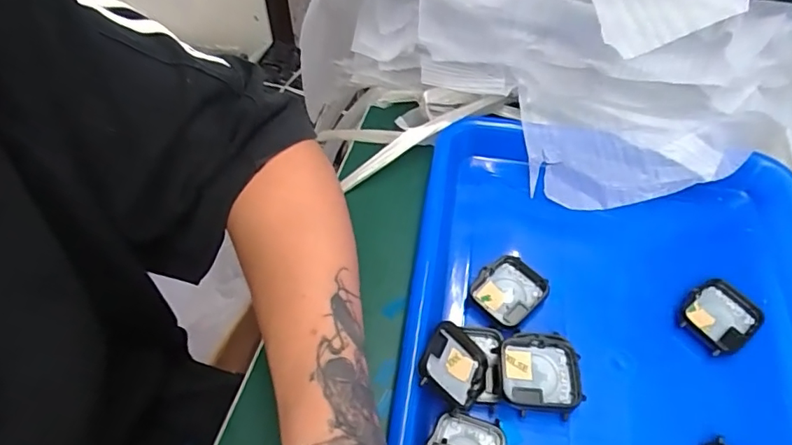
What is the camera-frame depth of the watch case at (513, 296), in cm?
32.1
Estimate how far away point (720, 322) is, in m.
0.307
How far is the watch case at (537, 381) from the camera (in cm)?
28.6
